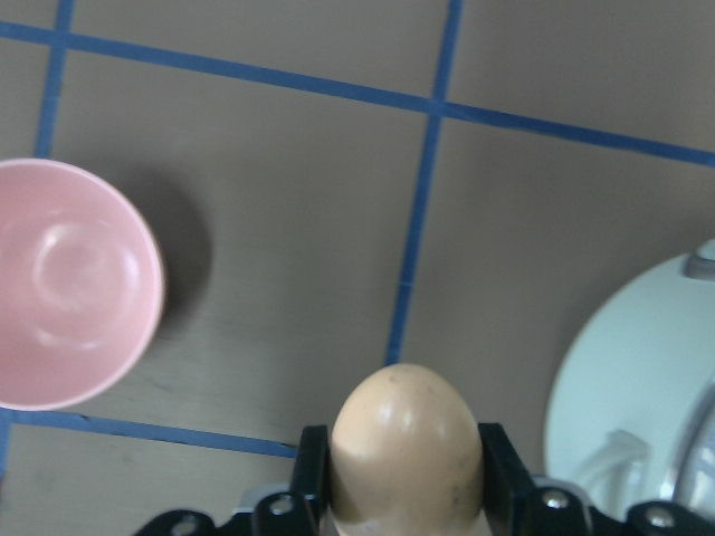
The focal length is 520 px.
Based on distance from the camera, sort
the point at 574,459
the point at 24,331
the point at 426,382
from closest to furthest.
the point at 426,382 < the point at 24,331 < the point at 574,459

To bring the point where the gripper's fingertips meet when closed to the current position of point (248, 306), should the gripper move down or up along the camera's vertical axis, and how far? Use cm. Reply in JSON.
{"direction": "up", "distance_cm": 3.3}

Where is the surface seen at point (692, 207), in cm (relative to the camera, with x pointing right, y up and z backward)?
(21.9, 4.0, -34.3)

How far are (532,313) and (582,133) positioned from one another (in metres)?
0.122

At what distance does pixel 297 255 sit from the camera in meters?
0.330

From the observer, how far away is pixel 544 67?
13.06 inches

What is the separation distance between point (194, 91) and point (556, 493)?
29.9 centimetres

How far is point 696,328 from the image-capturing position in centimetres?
30.8

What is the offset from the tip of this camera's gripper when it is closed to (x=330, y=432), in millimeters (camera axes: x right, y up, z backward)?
(-33, -49, -174)

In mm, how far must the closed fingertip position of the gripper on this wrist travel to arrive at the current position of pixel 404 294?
181

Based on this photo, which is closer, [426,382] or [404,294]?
[426,382]

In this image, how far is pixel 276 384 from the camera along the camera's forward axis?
33.4cm

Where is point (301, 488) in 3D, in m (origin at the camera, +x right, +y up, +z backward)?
(-0.014, -0.052, -0.121)

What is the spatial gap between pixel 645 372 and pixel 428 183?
0.580 ft

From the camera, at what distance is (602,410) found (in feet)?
1.060

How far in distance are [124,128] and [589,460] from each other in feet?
1.156

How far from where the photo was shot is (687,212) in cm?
34.3

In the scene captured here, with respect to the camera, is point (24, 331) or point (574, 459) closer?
point (24, 331)

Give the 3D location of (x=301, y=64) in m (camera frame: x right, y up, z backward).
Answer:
(-0.038, 0.127, -0.323)

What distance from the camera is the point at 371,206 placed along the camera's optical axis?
331 millimetres

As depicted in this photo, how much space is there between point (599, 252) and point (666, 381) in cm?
8.8

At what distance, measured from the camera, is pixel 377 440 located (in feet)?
0.435

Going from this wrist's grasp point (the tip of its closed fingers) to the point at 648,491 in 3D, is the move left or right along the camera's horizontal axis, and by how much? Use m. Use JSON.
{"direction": "right", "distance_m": 0.146}

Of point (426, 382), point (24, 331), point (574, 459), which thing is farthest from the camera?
point (574, 459)

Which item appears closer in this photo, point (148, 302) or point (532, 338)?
point (148, 302)

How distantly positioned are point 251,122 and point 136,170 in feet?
0.253

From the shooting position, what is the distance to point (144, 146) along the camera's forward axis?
0.320 metres
